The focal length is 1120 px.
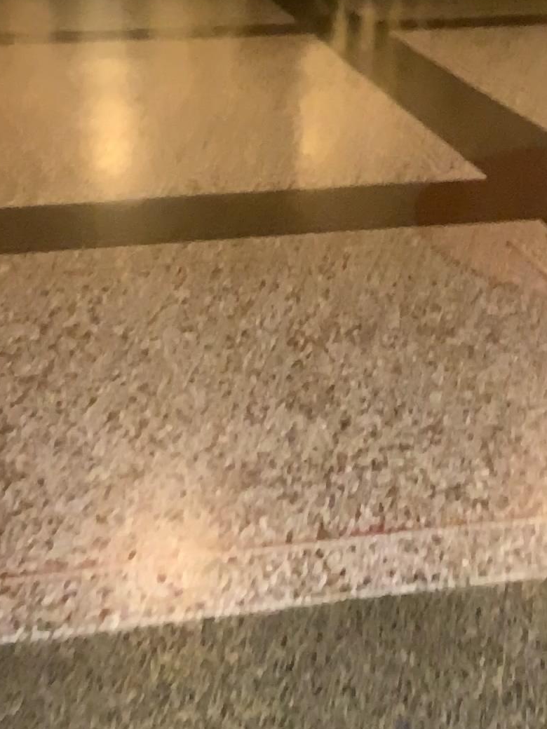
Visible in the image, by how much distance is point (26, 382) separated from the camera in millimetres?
2971

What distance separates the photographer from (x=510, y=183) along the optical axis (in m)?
4.49

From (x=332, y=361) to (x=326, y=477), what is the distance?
59cm

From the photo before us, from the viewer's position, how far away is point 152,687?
1.96 metres

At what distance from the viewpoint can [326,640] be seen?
2.07 meters

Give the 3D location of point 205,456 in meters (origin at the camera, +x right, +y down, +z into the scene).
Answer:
(-0.16, 0.21, 2.63)

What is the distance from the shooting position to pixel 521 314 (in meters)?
3.34

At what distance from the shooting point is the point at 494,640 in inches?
80.9

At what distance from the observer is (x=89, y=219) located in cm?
405

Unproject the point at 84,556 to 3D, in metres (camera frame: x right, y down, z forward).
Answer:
(-0.38, 0.38, 2.29)

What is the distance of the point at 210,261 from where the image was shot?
12.3ft

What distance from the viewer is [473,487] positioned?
2491 millimetres

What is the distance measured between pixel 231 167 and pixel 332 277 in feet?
4.33

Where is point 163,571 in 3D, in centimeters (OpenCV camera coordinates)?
(-21, 40, 225)
